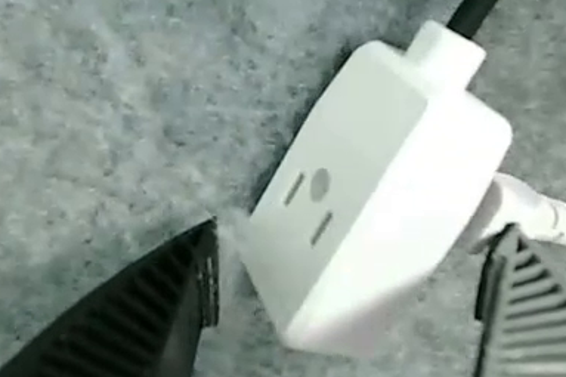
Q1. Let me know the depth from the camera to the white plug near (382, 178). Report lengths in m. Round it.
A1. 0.10m from the camera.

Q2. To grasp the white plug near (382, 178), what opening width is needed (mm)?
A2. About 31mm, judging by the image.

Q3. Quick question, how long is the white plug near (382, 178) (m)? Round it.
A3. I'd put the white plug near (382, 178) at 0.06m.

